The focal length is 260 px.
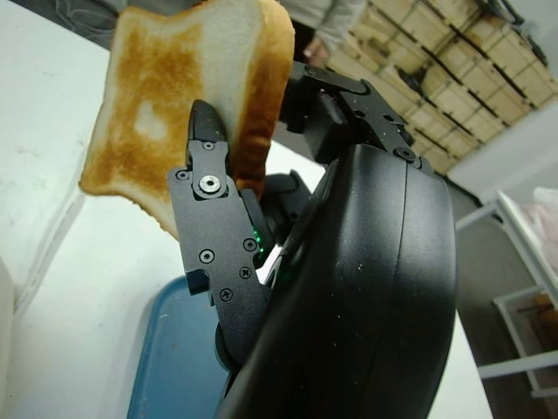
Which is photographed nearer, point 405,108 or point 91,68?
point 91,68

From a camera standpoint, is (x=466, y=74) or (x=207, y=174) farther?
(x=466, y=74)

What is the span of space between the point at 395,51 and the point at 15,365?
2.74m

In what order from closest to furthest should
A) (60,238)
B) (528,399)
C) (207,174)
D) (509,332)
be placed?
(207,174), (60,238), (528,399), (509,332)

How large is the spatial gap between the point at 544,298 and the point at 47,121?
2.81 m

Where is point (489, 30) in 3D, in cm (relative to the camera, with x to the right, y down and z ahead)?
(172.5, -136.5, 199.3)

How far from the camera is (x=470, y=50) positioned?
2.11 meters

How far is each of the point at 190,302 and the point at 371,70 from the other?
261.3 cm

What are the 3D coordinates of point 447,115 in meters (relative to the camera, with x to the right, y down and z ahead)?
(1.707, -0.856, 2.499)

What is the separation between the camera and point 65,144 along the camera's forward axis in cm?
28.6

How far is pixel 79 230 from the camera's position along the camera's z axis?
24.0 cm

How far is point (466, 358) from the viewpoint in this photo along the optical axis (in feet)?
1.28

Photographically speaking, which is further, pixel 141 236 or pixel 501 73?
pixel 501 73

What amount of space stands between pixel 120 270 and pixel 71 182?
10.8 centimetres

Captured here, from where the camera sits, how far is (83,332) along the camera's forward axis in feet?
0.65

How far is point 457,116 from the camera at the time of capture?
2.49 meters

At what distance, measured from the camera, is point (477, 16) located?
1.96 m

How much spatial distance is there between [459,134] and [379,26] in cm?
136.7

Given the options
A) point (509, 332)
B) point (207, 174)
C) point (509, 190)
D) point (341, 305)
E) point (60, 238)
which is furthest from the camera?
point (509, 190)

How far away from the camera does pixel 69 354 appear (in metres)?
0.19

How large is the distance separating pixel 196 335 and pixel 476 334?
1977 mm

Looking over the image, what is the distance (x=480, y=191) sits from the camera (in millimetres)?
2901

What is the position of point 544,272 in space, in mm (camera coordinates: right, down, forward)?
(1047, 258, 966)
